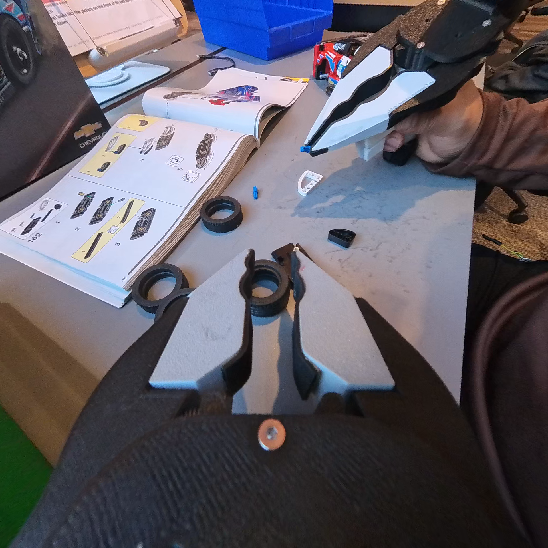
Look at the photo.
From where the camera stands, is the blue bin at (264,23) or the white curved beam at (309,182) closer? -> white curved beam
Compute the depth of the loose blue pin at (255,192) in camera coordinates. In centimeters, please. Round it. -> 26
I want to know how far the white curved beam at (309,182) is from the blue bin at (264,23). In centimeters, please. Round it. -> 45
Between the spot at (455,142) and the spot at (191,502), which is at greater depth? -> spot at (455,142)
